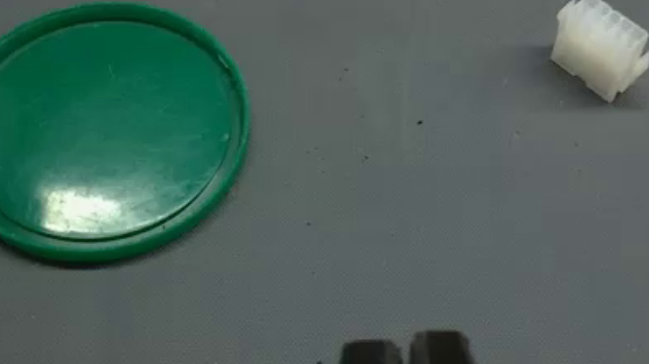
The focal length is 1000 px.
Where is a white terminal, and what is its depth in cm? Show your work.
Pixel: (600, 45)
Edge pixels: (559, 15), (637, 74)
Apparent size = √((637 - 559)² + (74 - 15)²) = 98 px
Physical size ≈ 2.9 cm
Depth = focal length × physical size / apparent size = 1000 × 2.9 / 98 = 29.6 cm
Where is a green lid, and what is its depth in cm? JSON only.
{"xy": [96, 127], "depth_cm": 29.2}
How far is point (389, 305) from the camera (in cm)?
26.8
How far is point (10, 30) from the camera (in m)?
0.306
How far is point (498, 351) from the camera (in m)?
0.262
